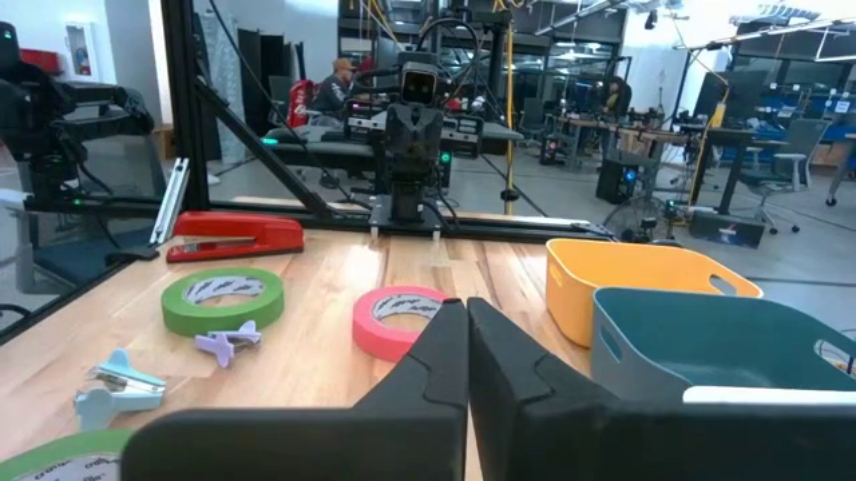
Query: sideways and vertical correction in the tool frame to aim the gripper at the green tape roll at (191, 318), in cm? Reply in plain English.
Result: To center the green tape roll at (191, 318) on the tool axis, the gripper moves 23.4 centimeters to the left and 15.7 centimeters down.
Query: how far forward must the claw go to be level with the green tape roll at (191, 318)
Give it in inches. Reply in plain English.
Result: The remaining forward travel before the fingers are even with the green tape roll at (191, 318) is 10.5 inches.
